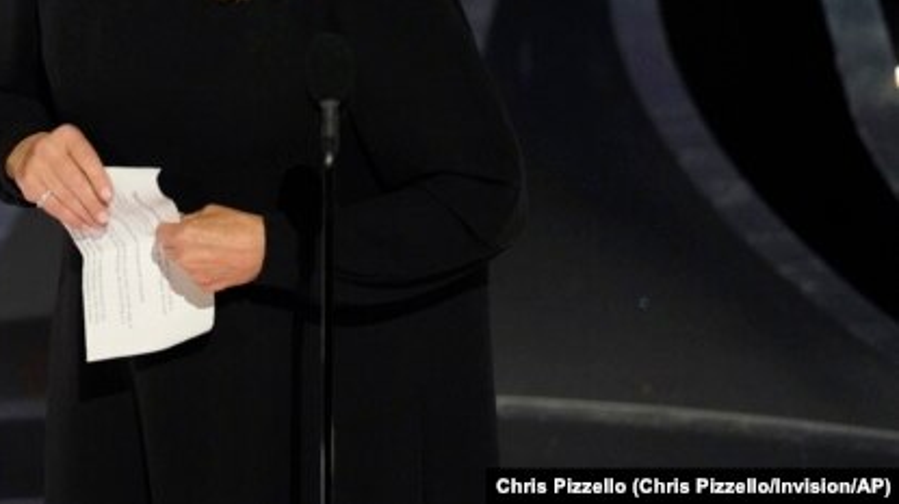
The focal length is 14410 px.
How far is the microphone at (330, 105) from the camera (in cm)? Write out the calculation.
Edge pixels: (330, 33), (330, 169)
Real size across the view ≈ 12.6 cm
Size in the image = 169 - 33 = 136 px
Distance from the camera = focal length × real size / size in the image = 14410 × 12.6 / 136 = 1335.0 cm
